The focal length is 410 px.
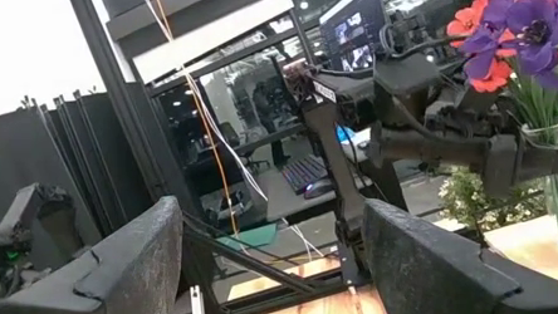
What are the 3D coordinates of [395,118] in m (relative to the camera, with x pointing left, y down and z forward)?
(-0.125, -0.042, 0.455)

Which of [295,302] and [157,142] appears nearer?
[295,302]

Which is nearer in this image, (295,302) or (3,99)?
(295,302)

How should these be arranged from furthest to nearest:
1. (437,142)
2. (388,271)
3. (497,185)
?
(437,142) → (497,185) → (388,271)

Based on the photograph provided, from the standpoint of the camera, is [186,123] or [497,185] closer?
[497,185]

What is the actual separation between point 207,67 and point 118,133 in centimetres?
114.0

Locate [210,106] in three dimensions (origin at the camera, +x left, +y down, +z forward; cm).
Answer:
(64.7, -47.9, 377.5)

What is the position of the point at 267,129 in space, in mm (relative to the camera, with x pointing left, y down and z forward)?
(119, -256, 3836)

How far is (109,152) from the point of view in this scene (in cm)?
286.8

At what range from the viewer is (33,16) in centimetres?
282.3

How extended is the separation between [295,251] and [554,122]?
283.9cm

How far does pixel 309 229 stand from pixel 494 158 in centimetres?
311.3

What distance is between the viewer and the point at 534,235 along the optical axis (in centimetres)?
53.9

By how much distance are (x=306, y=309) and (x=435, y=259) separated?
81.9 cm

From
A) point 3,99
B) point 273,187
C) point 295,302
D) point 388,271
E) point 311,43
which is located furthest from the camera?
point 311,43

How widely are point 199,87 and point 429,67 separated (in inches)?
136.10

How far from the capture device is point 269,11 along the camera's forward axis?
362.3cm

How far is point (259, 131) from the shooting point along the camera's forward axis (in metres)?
3.832

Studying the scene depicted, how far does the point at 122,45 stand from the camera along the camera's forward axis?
12.101ft

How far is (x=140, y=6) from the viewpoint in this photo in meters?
3.598

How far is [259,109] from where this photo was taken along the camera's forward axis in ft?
12.474

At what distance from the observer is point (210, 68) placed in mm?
3712
